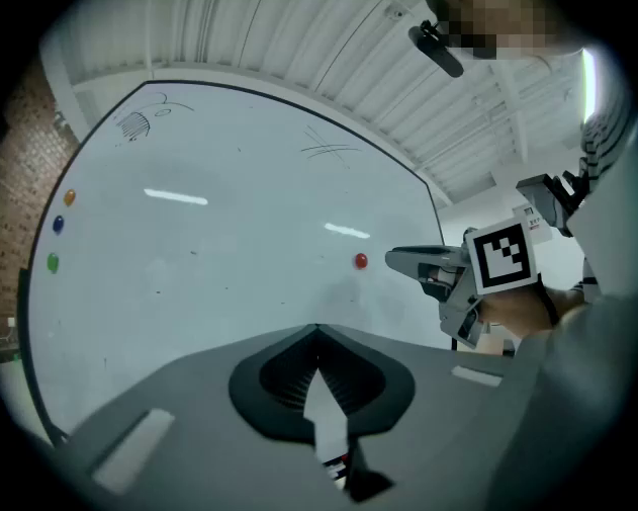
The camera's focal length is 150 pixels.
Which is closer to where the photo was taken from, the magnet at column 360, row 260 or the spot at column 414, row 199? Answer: the magnet at column 360, row 260
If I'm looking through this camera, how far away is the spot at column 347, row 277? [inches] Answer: around 11.0 in
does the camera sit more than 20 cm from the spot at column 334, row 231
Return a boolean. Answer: true
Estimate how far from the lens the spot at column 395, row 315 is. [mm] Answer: around 320 mm
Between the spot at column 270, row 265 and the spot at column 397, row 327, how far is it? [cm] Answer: around 31.3 cm
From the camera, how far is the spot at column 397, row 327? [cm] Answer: around 31.6 cm
